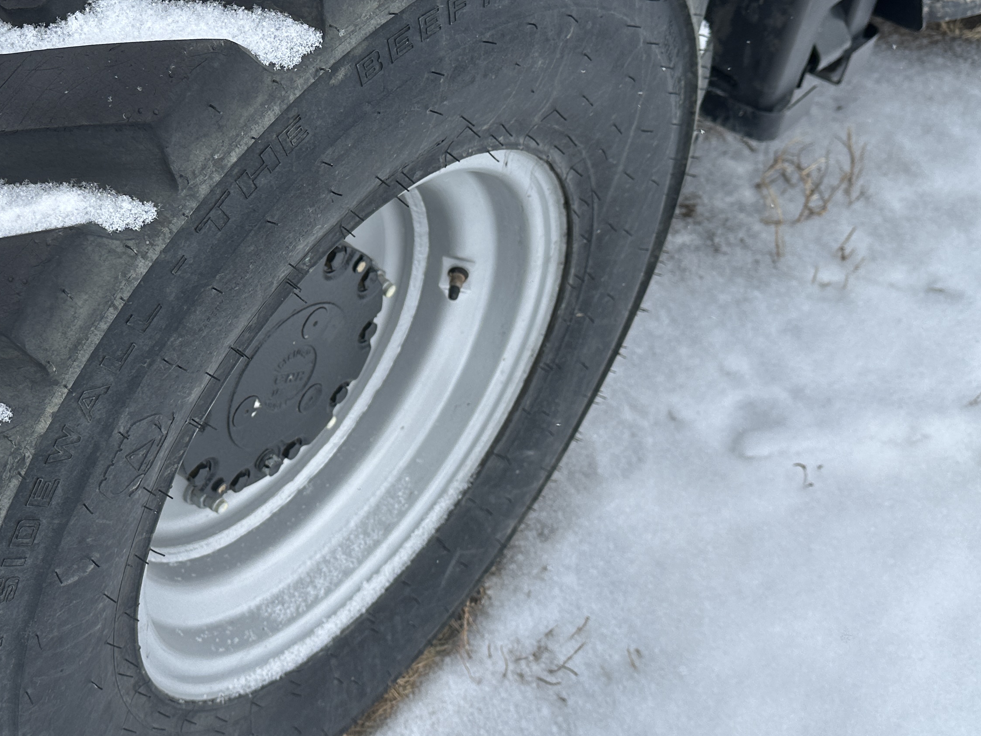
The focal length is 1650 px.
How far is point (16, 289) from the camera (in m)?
1.14
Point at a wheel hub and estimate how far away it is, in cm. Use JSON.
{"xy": [364, 454], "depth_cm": 188.5}
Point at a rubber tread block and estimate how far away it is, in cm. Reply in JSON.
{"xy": [48, 96], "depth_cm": 116.3}
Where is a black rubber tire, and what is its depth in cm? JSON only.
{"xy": [136, 331], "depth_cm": 120.1}
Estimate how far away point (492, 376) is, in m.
1.83
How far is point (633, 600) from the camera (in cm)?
201.2
